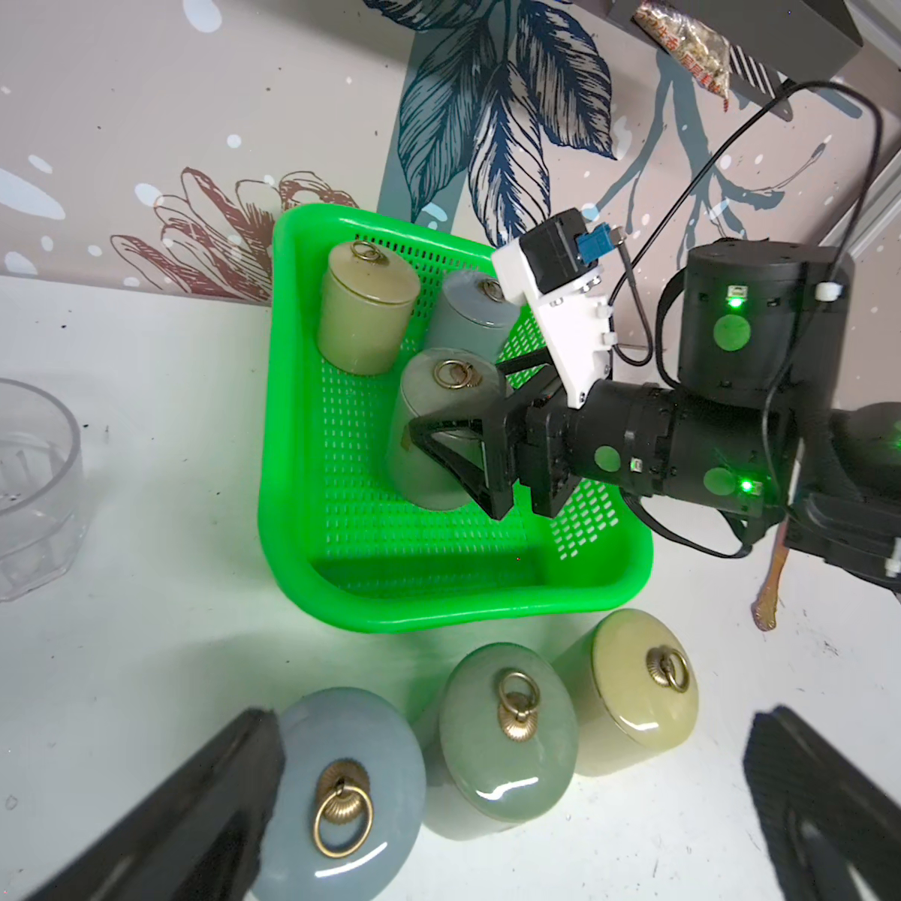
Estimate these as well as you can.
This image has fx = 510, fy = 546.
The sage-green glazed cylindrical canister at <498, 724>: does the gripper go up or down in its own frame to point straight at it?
down
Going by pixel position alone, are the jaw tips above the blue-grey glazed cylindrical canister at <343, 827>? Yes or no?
yes
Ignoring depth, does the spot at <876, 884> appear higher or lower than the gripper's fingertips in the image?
lower
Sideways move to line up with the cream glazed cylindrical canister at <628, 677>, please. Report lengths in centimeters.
6.7 centimeters right
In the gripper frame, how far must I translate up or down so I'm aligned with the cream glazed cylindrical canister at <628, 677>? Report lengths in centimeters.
16.7 centimeters down
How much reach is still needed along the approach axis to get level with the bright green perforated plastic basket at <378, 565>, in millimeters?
234 millimeters
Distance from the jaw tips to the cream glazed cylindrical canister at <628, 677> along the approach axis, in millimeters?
148 millimeters
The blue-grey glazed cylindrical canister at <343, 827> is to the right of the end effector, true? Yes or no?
no
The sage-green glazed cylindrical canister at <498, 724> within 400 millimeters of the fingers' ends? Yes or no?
yes
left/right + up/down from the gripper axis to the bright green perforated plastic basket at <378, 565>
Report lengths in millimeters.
103 millimeters left; 158 millimeters down
